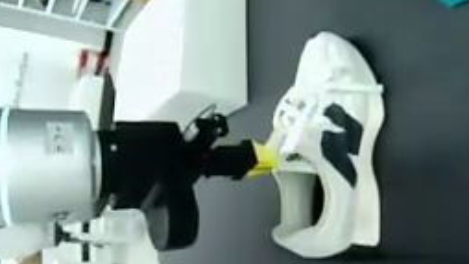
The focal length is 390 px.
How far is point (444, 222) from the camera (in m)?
0.386
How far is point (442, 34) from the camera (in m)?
0.412
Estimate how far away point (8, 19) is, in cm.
401.0
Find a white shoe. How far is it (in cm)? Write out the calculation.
Location: (329, 119)
Endpoints: (321, 258), (328, 34)
Size in pixels = sqrt((328 - 321)^2 + (258 - 34)^2) = 224 px
True size ≈ 27.4 cm
Depth = focal length * true size / size in pixels = 390 * 27.4 / 224 = 47.7 cm
